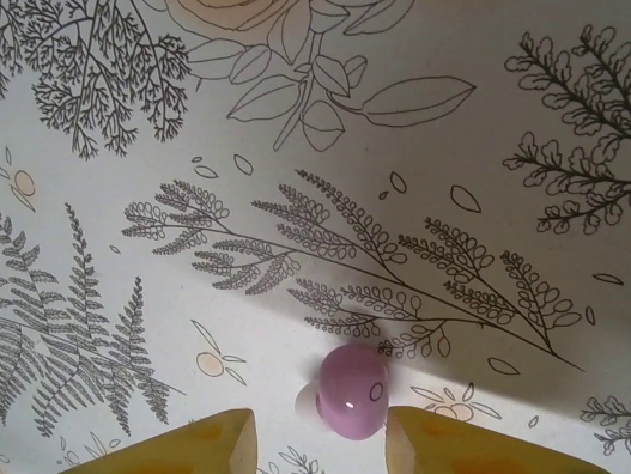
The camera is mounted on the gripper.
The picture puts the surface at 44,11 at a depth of 111mm.
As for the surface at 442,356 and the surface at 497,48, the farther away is the surface at 442,356.
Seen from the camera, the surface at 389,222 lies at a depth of 96mm.
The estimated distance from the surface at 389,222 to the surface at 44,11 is 95mm.
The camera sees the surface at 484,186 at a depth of 87mm.
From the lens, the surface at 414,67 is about 85mm away.
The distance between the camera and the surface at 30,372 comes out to 162mm.
